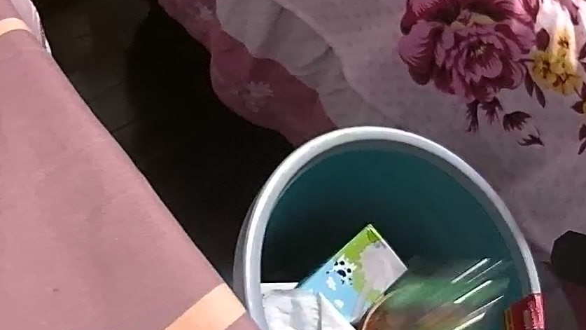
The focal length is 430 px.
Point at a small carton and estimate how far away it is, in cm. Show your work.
Position in the image: (366, 267)
Opposite edges: (334, 254), (376, 302)
Size in the image = √((376 - 334)² + (302 - 254)²) = 64 px
Actual size ≈ 5.1 cm
Depth = focal length · actual size / size in the image = 430 · 5.1 / 64 = 34.3 cm
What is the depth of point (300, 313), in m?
0.31
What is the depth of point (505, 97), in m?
0.29
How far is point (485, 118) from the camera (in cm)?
30.9
